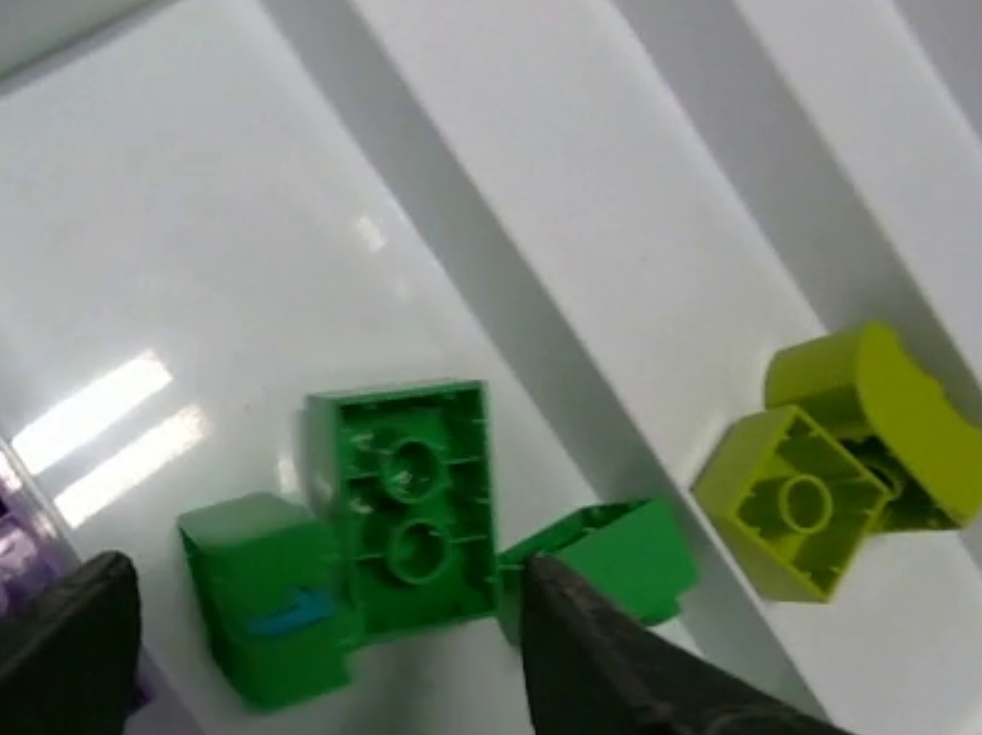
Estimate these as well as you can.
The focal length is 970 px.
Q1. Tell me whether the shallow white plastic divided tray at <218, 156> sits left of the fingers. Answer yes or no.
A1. Yes

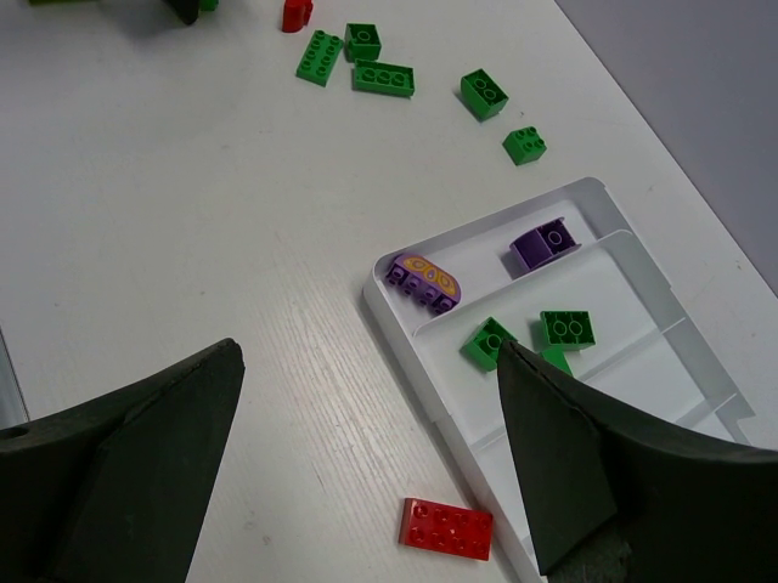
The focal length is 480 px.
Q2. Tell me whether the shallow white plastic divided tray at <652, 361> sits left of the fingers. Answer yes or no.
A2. No

